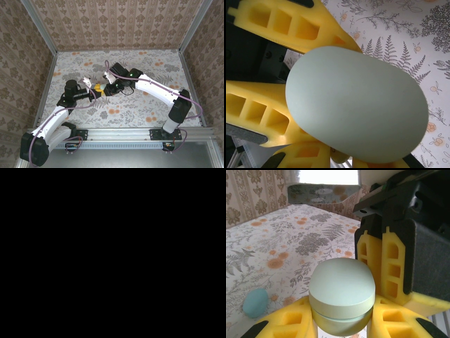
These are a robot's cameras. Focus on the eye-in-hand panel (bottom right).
Would the teal plastic earbud @ (255, 302) go between two walls 9 cm apart? Yes or no?
Yes.
Give me the range from the camera to the lid-down pale-blue oval plastic case @ (341, 292). Answer in cm. Roughly is fine.
Roughly 7 cm.
